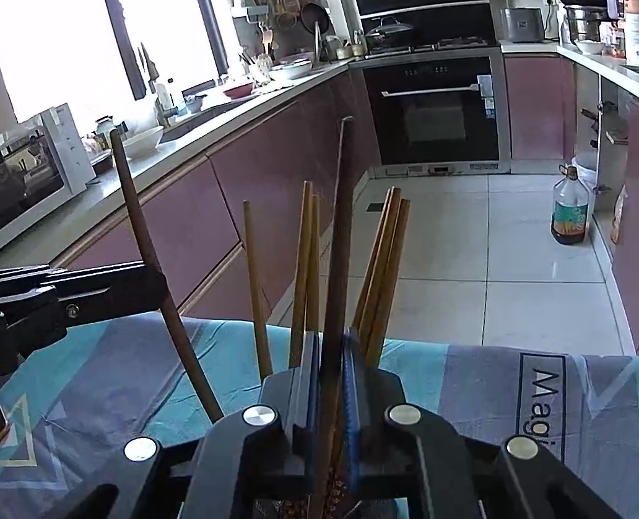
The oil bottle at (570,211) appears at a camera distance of 1.35 m.
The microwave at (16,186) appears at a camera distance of 0.68 m.
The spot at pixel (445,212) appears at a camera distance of 1.91 m.
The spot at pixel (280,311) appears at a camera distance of 1.48 m.
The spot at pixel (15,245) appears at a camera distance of 0.68 m.
